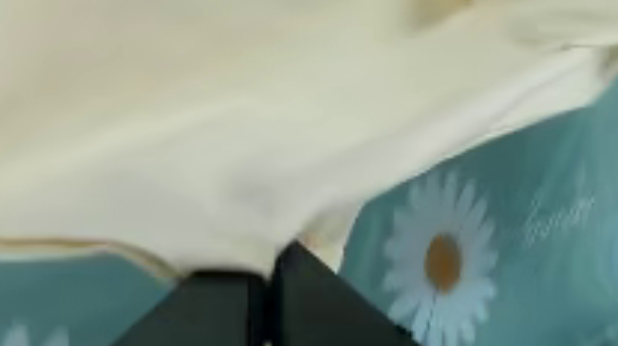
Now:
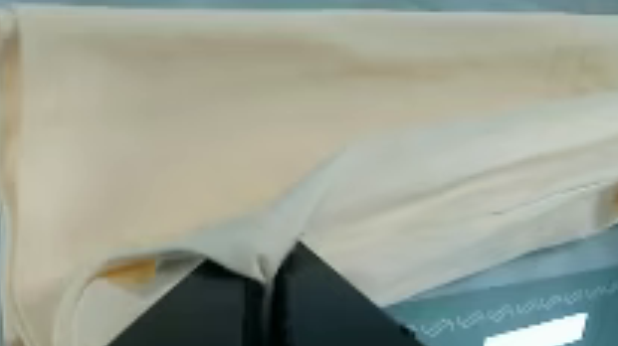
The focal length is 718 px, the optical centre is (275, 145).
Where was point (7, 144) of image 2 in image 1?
out of view
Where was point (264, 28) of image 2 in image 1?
out of view
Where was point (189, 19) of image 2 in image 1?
out of view
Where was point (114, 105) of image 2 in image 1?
out of view
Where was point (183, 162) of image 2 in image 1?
out of view
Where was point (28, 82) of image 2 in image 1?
out of view
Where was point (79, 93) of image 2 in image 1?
out of view
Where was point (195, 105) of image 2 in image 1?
out of view
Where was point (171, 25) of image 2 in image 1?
out of view
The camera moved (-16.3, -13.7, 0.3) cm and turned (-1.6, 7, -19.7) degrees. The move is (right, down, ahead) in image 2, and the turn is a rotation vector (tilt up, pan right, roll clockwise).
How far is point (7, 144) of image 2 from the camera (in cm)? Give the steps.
In image 1: out of view, so can't triangulate
Estimated depth ≈ 22.8 cm
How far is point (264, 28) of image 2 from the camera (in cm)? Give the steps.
In image 1: out of view, so can't triangulate
Estimated depth ≈ 28.5 cm
